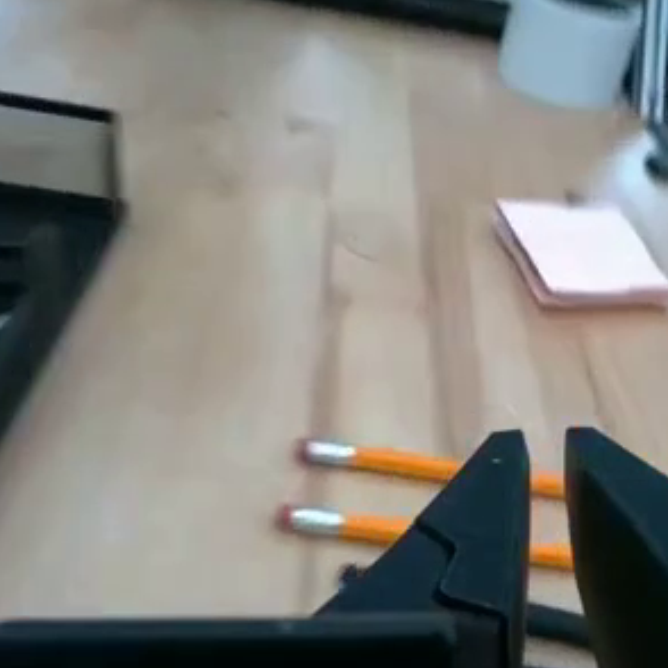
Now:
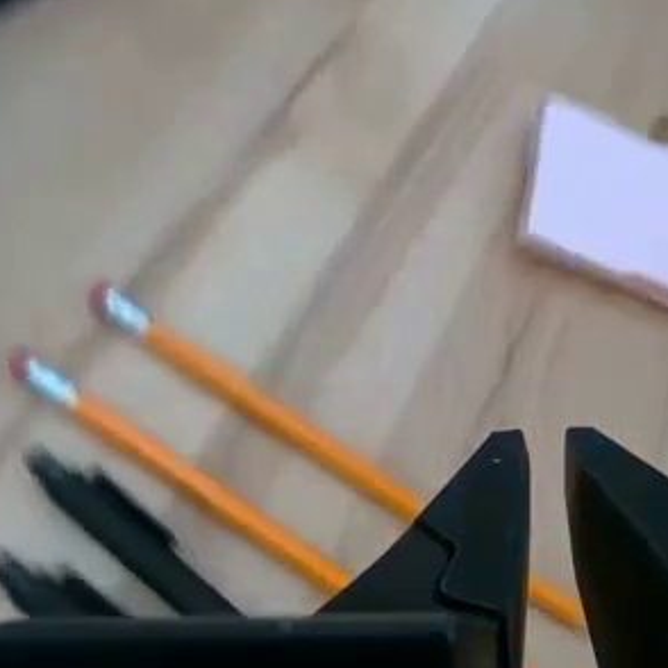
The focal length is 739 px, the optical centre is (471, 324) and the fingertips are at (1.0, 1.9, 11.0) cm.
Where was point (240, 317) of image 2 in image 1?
[401, 424]
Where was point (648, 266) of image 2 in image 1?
[633, 280]
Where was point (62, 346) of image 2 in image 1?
[296, 494]
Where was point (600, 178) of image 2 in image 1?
[569, 235]
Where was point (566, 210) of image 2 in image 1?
[567, 263]
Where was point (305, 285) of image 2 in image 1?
[427, 386]
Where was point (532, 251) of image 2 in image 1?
[554, 303]
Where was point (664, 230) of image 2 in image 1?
[627, 254]
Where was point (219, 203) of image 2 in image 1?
[332, 359]
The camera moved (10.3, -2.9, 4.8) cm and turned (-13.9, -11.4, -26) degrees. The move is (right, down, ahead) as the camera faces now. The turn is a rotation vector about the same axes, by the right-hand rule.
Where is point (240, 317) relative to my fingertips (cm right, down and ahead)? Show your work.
Same point in image 1: (401, 424)
Lens distortion: small
Without the rotation = (401, 424) rotated by (13.9, 11.4, 26) degrees = (548, 242)
Disparity in x = 548 - 240 = 308 px
Pixels from centre = 548 - 471 = 77 px
Depth = (focal length × move right - pixels from centre × move ahead) / disparity = (739 × 10.3 - 77 × 4.8) / 308 = (7611.7 - 369.6) / 308 = 7242.1 / 308 = 23.5 cm
Right of the camera = (x - centre x) × depth / focal length = (240 - 471) × 23.5 / 739 = -7.3 cm
Down from the camera = (y - centre y) × depth / focal length = (317 - 324) × 23.5 / 739 = -0.2 cm
Offset = (right, down, depth) - fingertips = (-7.3, -0.2, 23.5) - (1.0, 1.9, 11.0) = (-8.3, -2.1, 12.5) cm
Between the fingers? no
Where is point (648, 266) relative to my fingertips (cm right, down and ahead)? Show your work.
Same point in image 1: (633, 280)
Lens distortion: small
Without the rotation = (633, 280) rotated by (13.9, 11.4, 26) degrees = (846, 211)
Disparity in x = 846 - 648 = 198 px
Pixels from centre = 846 - 471 = 375 px
Depth = (focal length × move right - pixels from centre × move ahead) / disparity = (739 × 10.3 - 375 × 4.8) / 198 = (7611.7 - 1800) / 198 = 5811.7 / 198 = 29.4 cm
Right of the camera = (x - centre x) × depth / focal length = (648 - 471) × 29.4 / 739 = 7.0 cm
Down from the camera = (y - centre y) × depth / focal length = (266 - 324) × 29.4 / 739 = -2.3 cm
Offset = (right, down, depth) - fingertips = (7.0, -2.3, 29.4) - (1.0, 1.9, 11.0) = (6.0, -4.2, 18.4) cm
Between the fingers? no
